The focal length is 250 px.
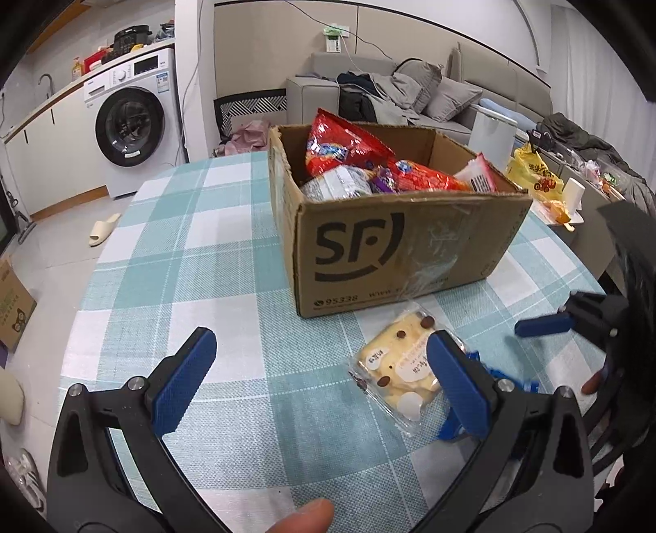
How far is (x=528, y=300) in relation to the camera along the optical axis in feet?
0.658

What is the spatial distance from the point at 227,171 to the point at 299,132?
212 millimetres

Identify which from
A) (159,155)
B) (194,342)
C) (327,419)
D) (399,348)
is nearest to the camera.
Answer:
(194,342)

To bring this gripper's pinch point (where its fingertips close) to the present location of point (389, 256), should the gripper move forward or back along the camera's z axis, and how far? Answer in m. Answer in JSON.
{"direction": "forward", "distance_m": 0.028}

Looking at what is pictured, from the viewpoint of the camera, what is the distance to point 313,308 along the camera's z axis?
7.17 inches

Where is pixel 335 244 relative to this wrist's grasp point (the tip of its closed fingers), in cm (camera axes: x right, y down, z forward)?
(0.8, -4.1, 1.1)

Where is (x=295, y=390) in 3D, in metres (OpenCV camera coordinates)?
(-0.017, 0.089, 0.150)

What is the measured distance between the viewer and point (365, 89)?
1.184 m

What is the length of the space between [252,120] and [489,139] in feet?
5.404

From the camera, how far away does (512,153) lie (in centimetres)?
76.1

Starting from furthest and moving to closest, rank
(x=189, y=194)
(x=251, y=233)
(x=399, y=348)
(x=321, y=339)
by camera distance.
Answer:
1. (x=189, y=194)
2. (x=251, y=233)
3. (x=321, y=339)
4. (x=399, y=348)

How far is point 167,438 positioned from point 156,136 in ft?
4.813

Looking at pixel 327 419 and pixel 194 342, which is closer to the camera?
pixel 194 342

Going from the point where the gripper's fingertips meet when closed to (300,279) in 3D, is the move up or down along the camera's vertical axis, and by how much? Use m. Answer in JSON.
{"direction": "up", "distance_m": 0.021}

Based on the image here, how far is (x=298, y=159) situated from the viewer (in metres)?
0.252

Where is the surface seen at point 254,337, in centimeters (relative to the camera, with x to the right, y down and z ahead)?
(-5.0, 6.1, 17.8)

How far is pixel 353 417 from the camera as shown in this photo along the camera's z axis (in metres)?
0.136

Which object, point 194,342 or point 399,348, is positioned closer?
point 194,342

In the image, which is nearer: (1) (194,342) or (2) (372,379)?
(1) (194,342)

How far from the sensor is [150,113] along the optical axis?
964 millimetres

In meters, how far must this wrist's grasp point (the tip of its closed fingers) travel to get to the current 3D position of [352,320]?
0.069

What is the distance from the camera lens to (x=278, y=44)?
51.60 inches

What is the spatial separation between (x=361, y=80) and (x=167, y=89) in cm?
111.6

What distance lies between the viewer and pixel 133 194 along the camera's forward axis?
125.7 cm

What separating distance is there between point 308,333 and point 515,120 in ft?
7.620

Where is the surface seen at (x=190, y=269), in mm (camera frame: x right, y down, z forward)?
(-129, 13, 226)

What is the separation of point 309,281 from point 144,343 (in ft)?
0.488
